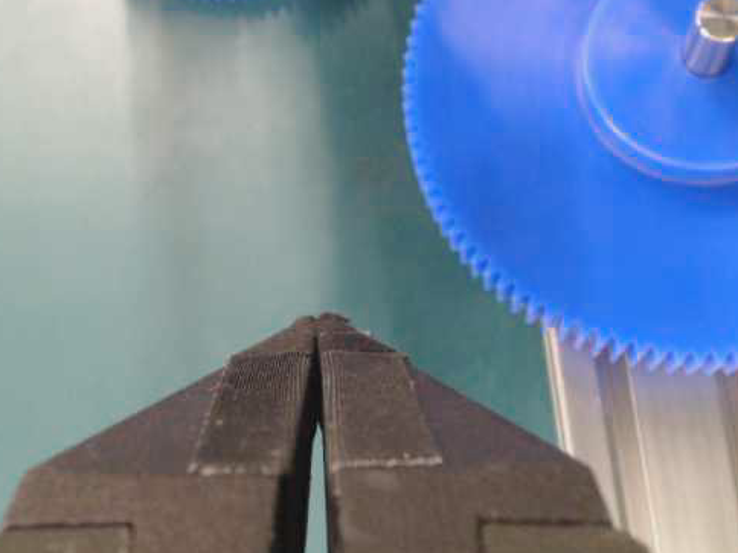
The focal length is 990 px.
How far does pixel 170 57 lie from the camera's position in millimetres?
331

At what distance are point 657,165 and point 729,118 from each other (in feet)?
0.064

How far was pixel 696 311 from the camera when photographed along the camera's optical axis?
24.0 centimetres

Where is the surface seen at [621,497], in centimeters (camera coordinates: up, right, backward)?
(-5.8, 6.6, -26.0)

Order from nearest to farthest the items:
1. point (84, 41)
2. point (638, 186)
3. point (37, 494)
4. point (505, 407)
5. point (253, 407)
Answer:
point (37, 494)
point (253, 407)
point (638, 186)
point (505, 407)
point (84, 41)

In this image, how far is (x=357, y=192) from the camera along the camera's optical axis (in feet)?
1.018

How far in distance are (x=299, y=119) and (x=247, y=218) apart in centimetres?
3.6

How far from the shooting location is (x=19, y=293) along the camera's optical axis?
31.6 cm

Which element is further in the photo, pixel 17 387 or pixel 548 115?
pixel 17 387

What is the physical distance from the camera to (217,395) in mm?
116

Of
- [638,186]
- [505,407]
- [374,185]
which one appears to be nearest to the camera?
[638,186]

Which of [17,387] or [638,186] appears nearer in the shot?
[638,186]

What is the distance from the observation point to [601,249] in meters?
0.246

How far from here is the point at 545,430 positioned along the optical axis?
11.21 inches

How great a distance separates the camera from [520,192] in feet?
0.826

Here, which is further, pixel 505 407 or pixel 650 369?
pixel 505 407

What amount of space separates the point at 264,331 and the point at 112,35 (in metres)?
0.117

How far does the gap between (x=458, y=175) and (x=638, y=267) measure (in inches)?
1.97

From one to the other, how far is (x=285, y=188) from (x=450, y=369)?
0.078 m

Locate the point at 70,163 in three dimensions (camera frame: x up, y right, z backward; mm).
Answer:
(37, -98, -326)

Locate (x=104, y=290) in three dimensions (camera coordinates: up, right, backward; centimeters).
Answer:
(-0.4, -8.4, -31.3)

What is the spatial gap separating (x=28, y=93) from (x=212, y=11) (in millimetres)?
68

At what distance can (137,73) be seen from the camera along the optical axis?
1.085 feet
